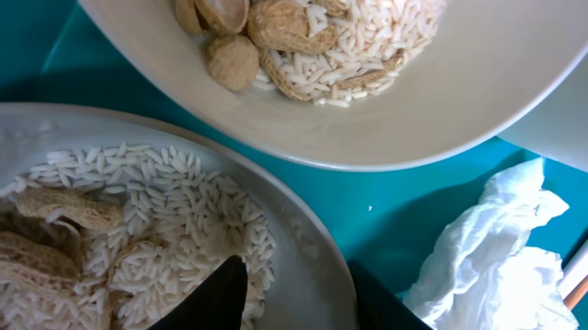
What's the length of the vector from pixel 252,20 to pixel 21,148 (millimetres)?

67 millimetres or so.

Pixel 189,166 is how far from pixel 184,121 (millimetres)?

15 millimetres

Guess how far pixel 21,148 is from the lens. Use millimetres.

I'd say 75 millimetres.

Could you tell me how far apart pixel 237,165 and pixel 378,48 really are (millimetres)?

Around 54 millimetres.

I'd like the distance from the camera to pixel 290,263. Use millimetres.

Maybe 97 millimetres.

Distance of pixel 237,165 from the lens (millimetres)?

Pixel 237,165 sits about 87 millimetres away.

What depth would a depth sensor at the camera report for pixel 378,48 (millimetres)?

I'd estimate 88 millimetres.

